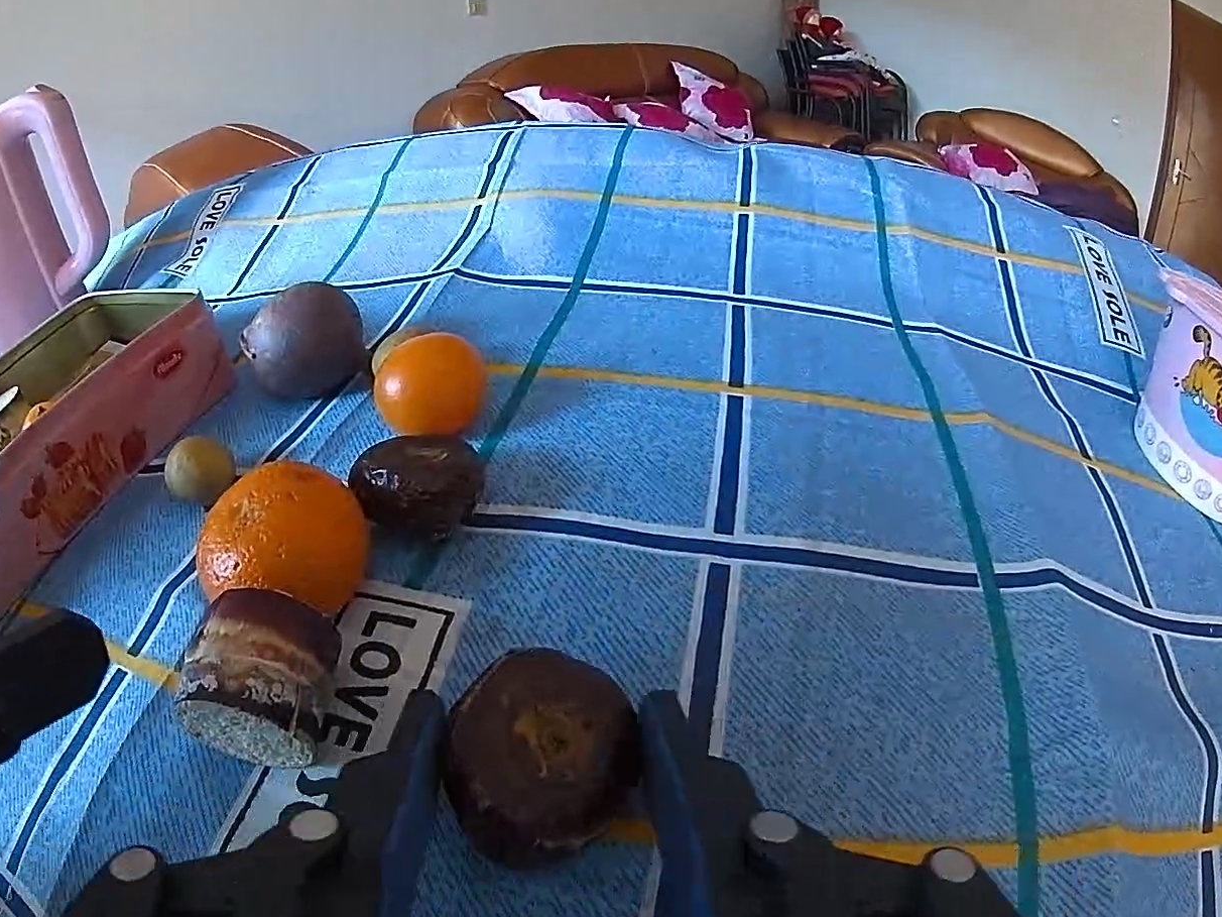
the dark brown fruit @ column 542, row 746 grip opening	4 cm
depth of the dark brown fruit @ column 542, row 746	10 cm
